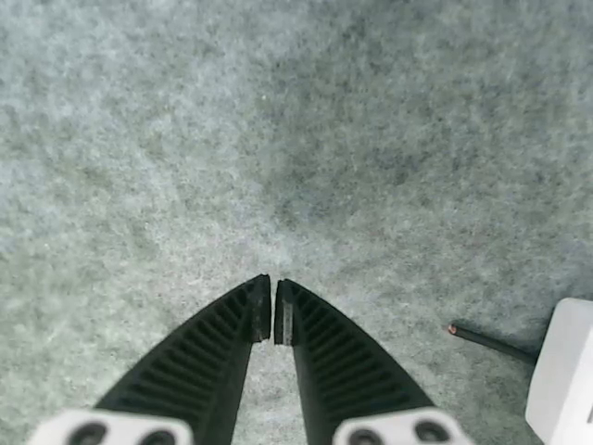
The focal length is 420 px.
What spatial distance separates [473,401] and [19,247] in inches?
6.90

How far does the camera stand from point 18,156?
133 mm

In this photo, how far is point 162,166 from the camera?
132 millimetres

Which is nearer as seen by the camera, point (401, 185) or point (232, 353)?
point (232, 353)

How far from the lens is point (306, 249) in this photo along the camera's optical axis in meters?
0.141

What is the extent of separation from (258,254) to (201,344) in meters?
0.050

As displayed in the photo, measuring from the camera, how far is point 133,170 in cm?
13.3

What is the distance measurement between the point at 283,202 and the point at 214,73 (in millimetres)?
44

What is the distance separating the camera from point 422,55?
0.385 feet

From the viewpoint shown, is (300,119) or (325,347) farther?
(300,119)

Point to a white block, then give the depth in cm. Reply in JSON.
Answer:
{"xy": [565, 380], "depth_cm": 13.1}

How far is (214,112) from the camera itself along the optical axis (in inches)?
4.95

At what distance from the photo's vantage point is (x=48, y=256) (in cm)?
14.6

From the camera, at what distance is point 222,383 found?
0.085m

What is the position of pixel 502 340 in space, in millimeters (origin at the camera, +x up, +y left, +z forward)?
(-42, -71, 150)

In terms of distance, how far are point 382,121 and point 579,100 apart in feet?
0.185

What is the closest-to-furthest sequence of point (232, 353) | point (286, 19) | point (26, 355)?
1. point (232, 353)
2. point (286, 19)
3. point (26, 355)

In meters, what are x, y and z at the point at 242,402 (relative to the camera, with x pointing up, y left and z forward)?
(-0.071, 0.025, 0.166)
